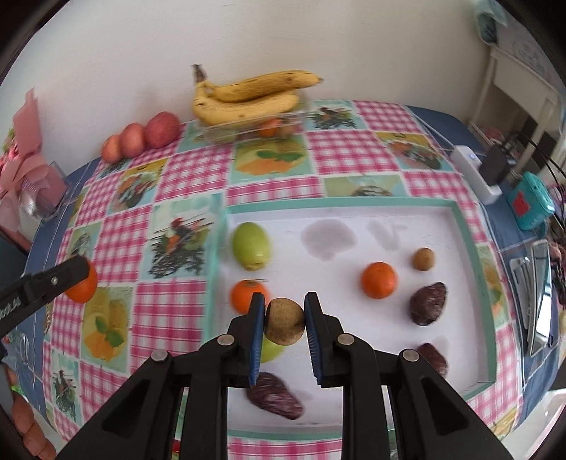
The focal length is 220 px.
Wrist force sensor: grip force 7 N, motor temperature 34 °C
[request] Which of the two, the spot at (347, 176) or the green fruit @ (251, 246), is further from the camera?
[reply] Between the green fruit @ (251, 246) and the spot at (347, 176), the one that lies farther from the camera is the spot at (347, 176).
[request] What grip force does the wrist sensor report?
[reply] 7 N
[request] The small brown kiwi @ (285, 320) is how far from the camera (metres)?
[reply] From the look of it, the small brown kiwi @ (285, 320) is 0.107 meters from the camera.
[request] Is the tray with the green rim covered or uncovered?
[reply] Uncovered, open at the top
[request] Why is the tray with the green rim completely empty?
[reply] It isn't empty; the tray with the green rim has several fruits in it.
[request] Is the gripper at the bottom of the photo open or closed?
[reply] The gripper is closed around a round brown fruit.
